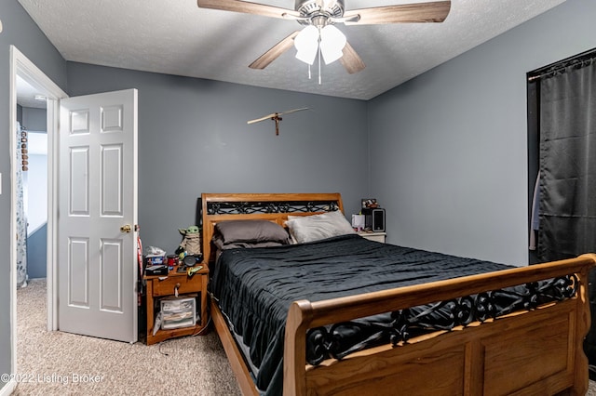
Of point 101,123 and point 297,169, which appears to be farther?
point 297,169

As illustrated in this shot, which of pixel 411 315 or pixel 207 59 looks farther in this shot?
pixel 207 59

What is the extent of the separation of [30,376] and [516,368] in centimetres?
299

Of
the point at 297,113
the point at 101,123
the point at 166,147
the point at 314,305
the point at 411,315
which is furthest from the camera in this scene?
the point at 297,113

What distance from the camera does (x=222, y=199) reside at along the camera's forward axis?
11.1 feet

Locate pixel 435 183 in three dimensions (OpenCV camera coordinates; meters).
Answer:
(1.49, -0.16, 3.30)

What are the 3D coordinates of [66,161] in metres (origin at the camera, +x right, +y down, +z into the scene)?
(-2.14, -0.34, 2.81)

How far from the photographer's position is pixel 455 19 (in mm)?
2354

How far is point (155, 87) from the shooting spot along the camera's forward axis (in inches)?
129

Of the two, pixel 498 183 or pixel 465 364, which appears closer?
pixel 465 364

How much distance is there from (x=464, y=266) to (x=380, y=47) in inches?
79.5

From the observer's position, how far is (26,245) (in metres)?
4.52

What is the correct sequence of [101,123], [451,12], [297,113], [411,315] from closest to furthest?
1. [411,315]
2. [451,12]
3. [101,123]
4. [297,113]

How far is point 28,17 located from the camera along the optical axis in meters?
2.22

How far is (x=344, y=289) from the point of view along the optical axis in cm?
150

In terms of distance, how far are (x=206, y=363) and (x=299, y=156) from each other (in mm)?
2504

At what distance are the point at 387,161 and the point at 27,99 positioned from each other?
491 cm

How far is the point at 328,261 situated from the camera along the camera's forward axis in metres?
2.27

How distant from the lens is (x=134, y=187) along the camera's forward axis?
2.65 metres

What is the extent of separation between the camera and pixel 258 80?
3492 millimetres

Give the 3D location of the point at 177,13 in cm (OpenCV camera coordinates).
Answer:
(-89, -137, 225)

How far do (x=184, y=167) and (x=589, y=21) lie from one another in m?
3.58

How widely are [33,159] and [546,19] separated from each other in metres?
7.06
